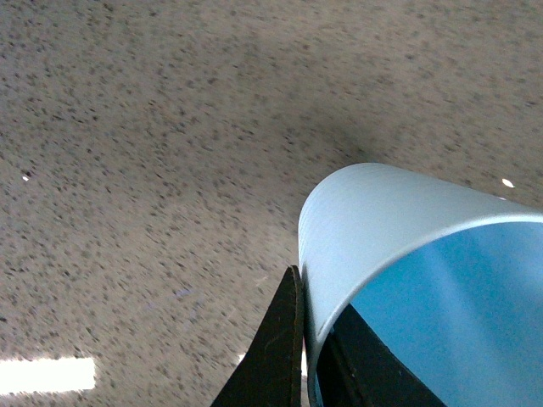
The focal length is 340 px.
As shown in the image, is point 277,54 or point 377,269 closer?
point 377,269

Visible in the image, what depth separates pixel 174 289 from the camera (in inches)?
6.73

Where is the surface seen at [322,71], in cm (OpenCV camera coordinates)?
(2.7, -7.0, 17.3)

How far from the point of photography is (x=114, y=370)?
17.0cm

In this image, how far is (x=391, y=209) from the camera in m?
0.083

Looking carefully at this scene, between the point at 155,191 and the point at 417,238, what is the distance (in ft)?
0.443

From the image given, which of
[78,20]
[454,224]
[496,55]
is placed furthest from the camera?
[496,55]

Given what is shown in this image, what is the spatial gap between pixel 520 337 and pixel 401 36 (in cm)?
15.0

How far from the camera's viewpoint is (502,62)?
182 mm

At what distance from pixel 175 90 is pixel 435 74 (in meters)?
0.136

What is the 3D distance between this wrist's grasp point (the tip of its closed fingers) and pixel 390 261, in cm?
4.1

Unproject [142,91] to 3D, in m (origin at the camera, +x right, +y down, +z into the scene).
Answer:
(-0.063, -0.057, 0.165)

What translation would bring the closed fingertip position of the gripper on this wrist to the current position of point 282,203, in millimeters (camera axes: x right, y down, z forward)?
(-3, -24, 72)

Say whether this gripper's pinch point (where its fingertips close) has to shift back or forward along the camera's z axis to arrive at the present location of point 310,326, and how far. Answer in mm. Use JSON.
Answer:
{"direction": "back", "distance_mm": 25}

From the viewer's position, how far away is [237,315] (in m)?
0.175

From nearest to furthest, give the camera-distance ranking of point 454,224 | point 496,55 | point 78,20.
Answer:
point 454,224 → point 78,20 → point 496,55

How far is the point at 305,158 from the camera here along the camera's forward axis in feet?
0.571

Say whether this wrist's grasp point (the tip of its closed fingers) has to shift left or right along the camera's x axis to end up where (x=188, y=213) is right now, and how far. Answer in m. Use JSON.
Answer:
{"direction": "left", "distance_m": 0.050}

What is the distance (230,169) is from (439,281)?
0.107m

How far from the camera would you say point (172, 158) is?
0.168 meters

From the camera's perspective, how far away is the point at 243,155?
6.74 inches

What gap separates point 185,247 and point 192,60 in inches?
3.65

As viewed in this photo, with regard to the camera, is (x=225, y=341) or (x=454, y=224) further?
(x=225, y=341)

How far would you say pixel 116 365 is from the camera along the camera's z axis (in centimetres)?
17.0

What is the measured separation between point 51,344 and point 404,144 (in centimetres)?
20.7

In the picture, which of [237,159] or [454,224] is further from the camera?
[237,159]

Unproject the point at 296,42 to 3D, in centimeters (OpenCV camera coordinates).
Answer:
(1.3, -8.4, 17.1)
